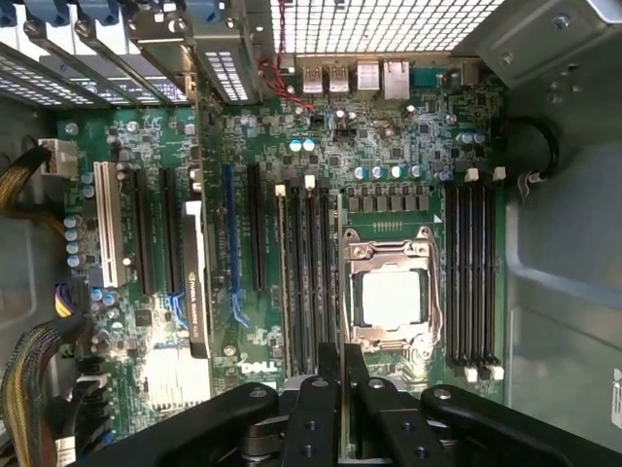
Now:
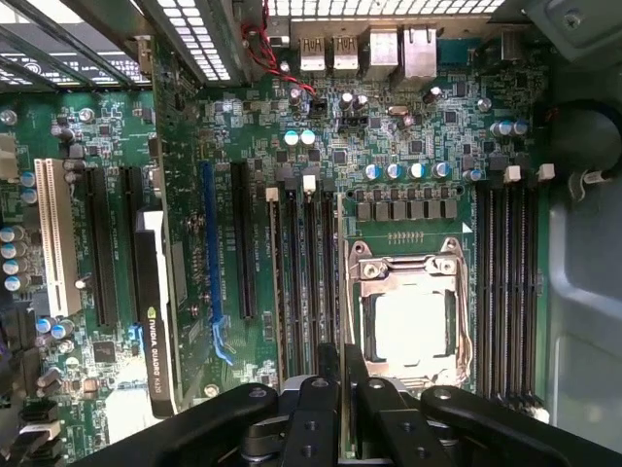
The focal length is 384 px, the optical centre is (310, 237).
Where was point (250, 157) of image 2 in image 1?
[262, 160]
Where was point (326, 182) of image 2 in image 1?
[323, 181]
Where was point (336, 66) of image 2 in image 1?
[331, 89]
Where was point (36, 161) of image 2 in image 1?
[95, 163]
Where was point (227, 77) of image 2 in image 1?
[246, 98]
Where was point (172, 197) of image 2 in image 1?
[208, 190]
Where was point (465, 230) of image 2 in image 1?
[436, 220]
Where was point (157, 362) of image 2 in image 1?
[196, 314]
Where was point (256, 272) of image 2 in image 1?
[266, 254]
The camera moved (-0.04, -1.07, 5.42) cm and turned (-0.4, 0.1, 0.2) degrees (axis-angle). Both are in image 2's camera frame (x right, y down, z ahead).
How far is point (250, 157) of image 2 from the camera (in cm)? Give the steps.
Match in image 1: (262, 160)
Lens distortion: small
Corrected for the turn = (262, 160) rotated by (0.4, -0.1, -0.2) degrees = (261, 157)
Shift in x = 261 − 250 = 11 px
Pixels from centre = 261 − 310 = -49 px
Depth = (focal length × move right − pixels from centre × move ahead) ÷ shift = (384 × (-0.04) − (-49) × 5.42) ÷ 11 = (-15.36 − (-265.58)) ÷ 11 = 250.22 ÷ 11 = 22.7 cm
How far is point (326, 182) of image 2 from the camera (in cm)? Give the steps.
Match in image 1: (323, 181)
Lens distortion: small
Corrected for the turn = (323, 181) rotated by (0.4, -0.1, -0.2) degrees = (322, 178)
Shift in x = 322 − 326 = -4 px, too small to triangulate
Depth ≈ 20.3 cm
